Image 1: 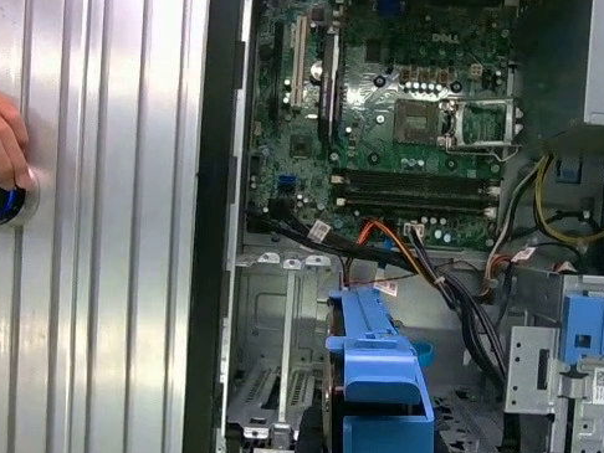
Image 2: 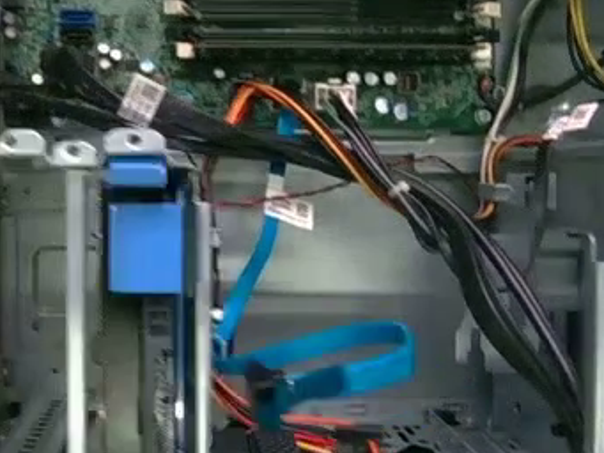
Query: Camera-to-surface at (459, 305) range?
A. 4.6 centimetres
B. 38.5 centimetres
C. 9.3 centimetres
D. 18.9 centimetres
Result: B. 38.5 centimetres
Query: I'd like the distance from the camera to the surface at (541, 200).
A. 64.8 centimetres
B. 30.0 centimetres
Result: B. 30.0 centimetres
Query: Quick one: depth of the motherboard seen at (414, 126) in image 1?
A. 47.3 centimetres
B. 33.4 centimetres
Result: A. 47.3 centimetres
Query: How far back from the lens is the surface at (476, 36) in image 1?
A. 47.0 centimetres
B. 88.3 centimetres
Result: A. 47.0 centimetres
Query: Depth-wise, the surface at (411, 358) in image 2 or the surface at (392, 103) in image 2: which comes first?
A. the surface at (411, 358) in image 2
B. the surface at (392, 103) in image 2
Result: A. the surface at (411, 358) in image 2
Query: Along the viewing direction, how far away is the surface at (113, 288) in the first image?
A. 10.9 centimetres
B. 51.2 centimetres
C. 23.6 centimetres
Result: B. 51.2 centimetres
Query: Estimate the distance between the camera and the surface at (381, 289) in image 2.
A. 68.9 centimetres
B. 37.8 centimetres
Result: B. 37.8 centimetres
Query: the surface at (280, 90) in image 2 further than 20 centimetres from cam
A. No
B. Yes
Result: B. Yes
